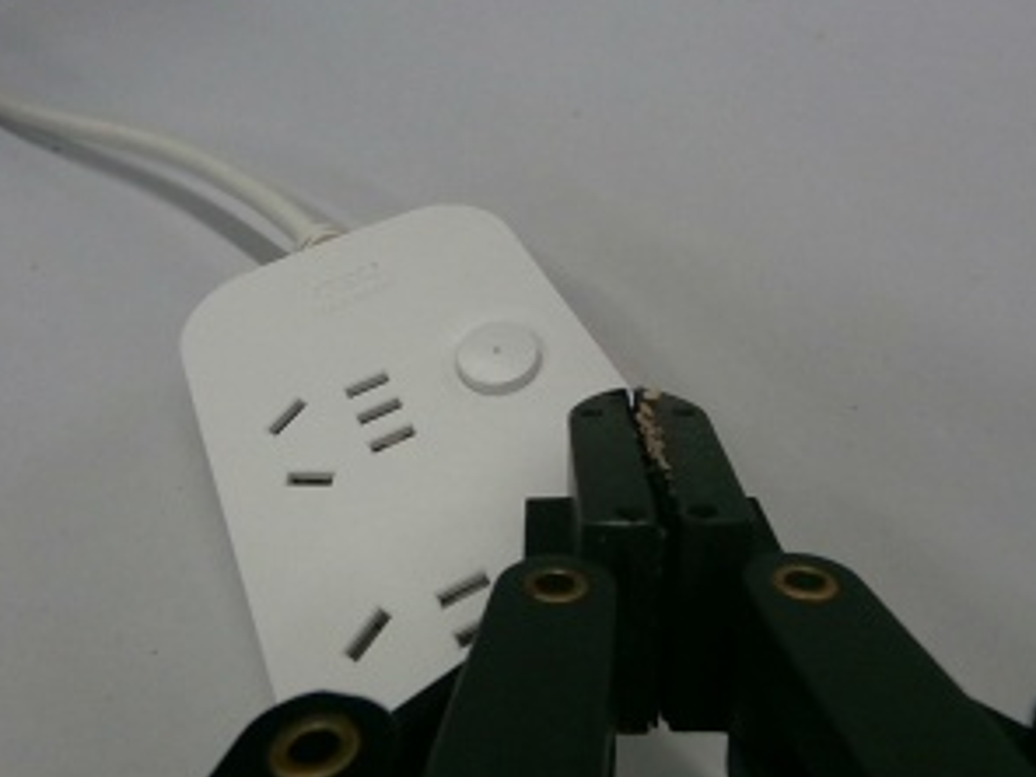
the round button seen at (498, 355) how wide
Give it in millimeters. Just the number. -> 14
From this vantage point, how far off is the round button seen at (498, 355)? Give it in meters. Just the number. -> 0.131
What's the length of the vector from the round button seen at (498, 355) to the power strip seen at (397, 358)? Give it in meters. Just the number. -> 0.018
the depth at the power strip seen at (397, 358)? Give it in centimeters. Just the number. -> 13.4
